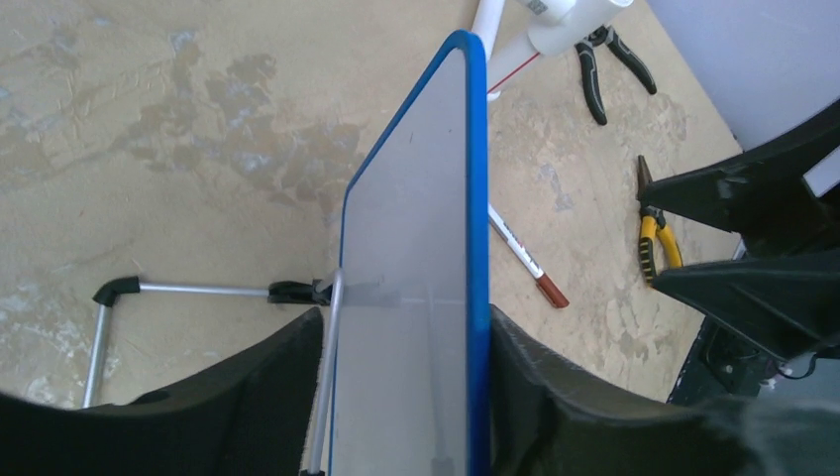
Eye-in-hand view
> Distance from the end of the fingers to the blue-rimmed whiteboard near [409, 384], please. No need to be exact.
0.03 m.
